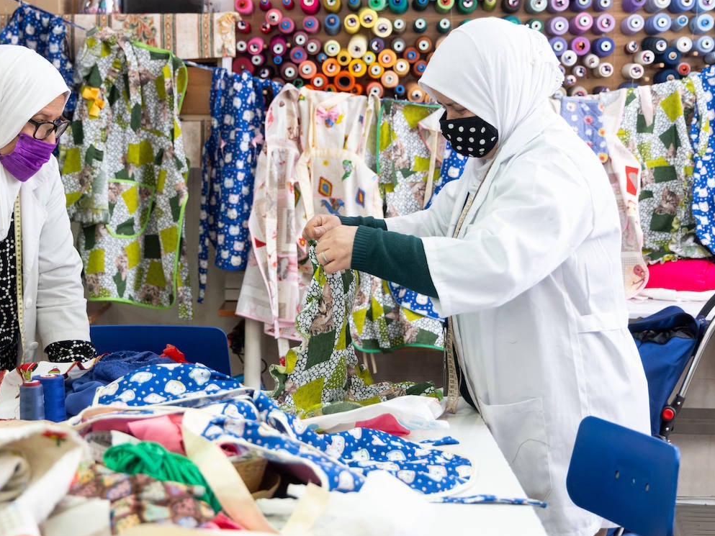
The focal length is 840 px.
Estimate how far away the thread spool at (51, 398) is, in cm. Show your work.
Endpoints: (49, 374), (56, 422)
Real size ≈ 9.7 cm
Size in the image = √((56 - 49)² + (422 - 374)²) = 49 px
Depth = focal length × real size / size in the image = 840 × 9.7 / 49 = 166.3 cm
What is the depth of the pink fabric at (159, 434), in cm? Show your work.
Endpoints: (129, 432), (182, 432)
Real size ≈ 8.0 cm
Size in the image = 182 - 129 = 53 px
Depth = focal length × real size / size in the image = 840 × 8.0 / 53 = 126.8 cm
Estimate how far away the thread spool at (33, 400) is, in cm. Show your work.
Endpoints: (32, 380), (32, 420)
Real size ≈ 7.7 cm
Size in the image = 420 - 380 = 40 px
Depth = focal length × real size / size in the image = 840 × 7.7 / 40 = 161.7 cm
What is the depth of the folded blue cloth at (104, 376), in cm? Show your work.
Endpoints: (67, 415), (169, 359)
Real size ≈ 25.4 cm
Size in the image = √((169 - 67)² + (415 - 359)²) = 116 px
Depth = focal length × real size / size in the image = 840 × 25.4 / 116 = 183.9 cm
